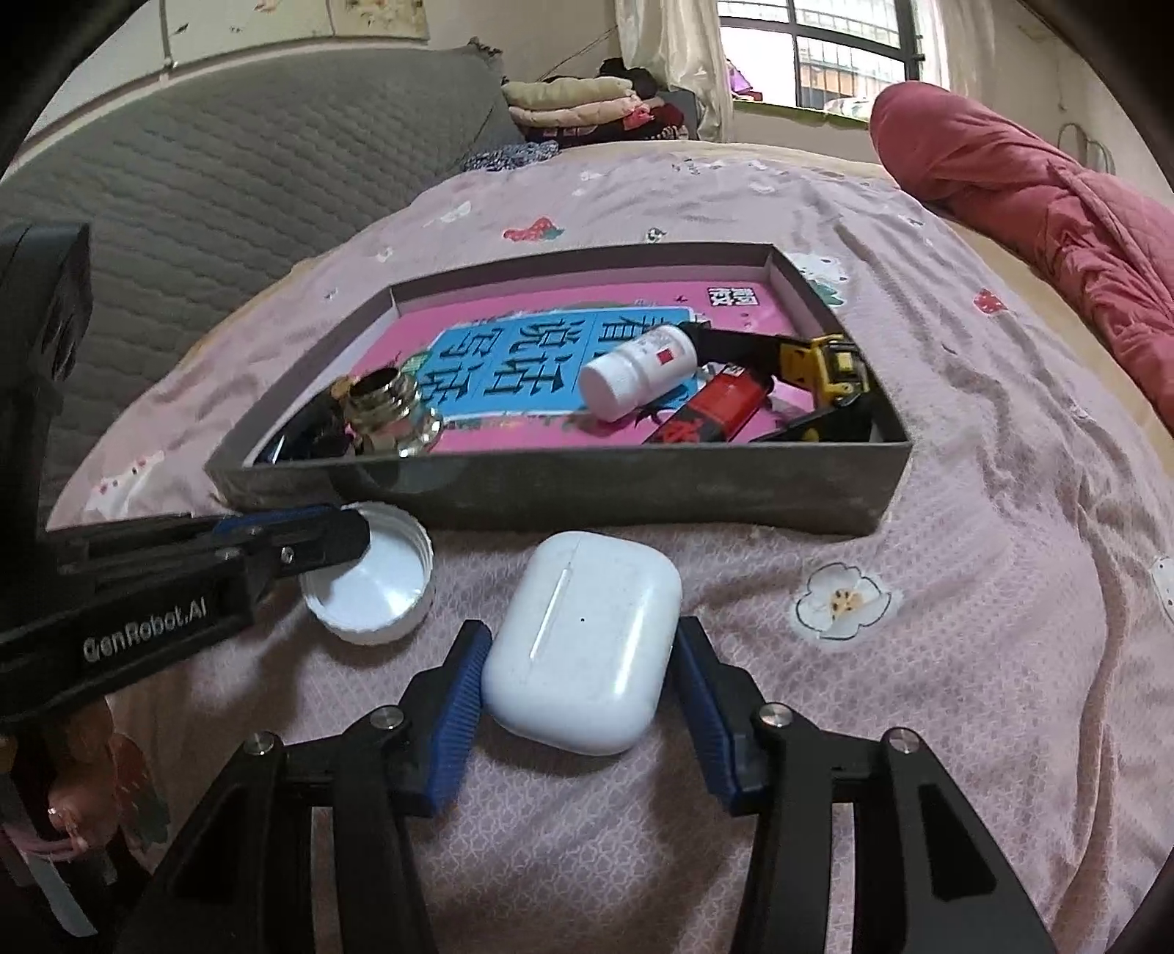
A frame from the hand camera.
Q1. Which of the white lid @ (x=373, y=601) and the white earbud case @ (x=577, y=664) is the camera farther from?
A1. The white lid.

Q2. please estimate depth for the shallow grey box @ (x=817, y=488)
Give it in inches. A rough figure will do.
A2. Around 5 inches.

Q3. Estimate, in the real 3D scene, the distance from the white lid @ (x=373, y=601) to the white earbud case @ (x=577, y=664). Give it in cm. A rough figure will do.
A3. Around 8 centimeters.

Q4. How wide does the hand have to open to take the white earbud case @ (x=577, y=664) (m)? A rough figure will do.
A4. Around 0.04 meters.

